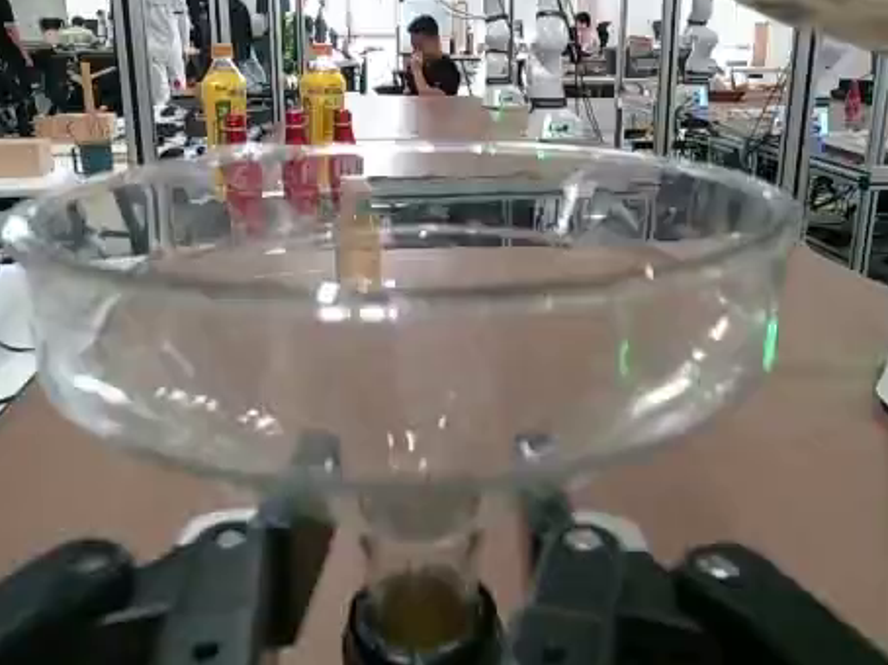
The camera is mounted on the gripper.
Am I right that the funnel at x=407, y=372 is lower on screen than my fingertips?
no

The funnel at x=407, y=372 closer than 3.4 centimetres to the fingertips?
no

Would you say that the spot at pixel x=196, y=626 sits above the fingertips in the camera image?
no

